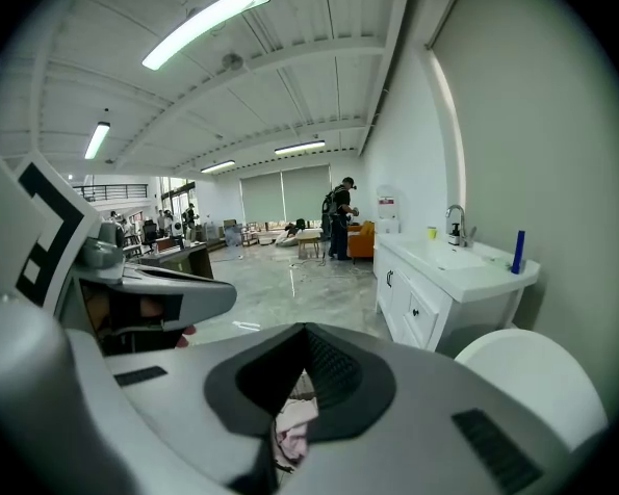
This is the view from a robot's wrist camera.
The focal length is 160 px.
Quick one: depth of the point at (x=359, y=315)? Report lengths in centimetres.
The depth is 147.3 cm.
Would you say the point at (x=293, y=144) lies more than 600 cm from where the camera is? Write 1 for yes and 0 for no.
0
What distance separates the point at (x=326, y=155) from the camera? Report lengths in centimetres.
441.3 cm.
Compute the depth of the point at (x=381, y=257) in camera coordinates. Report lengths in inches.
It's 51.3 in away.
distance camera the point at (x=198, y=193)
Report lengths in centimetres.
490.5 cm or so.
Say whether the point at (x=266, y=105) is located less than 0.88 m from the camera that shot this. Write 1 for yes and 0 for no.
0
